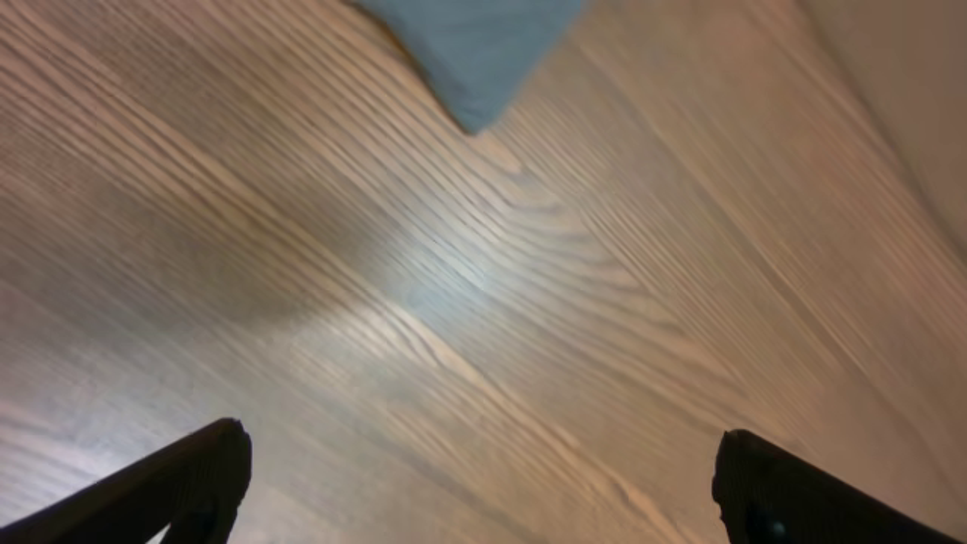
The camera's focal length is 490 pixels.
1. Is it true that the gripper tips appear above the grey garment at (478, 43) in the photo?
No
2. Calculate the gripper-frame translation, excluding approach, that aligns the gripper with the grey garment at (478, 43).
Left: 0.4 centimeters, up: 6.7 centimeters
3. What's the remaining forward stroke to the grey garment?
23.9 centimeters
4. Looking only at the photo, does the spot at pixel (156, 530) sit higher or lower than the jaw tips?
Lower
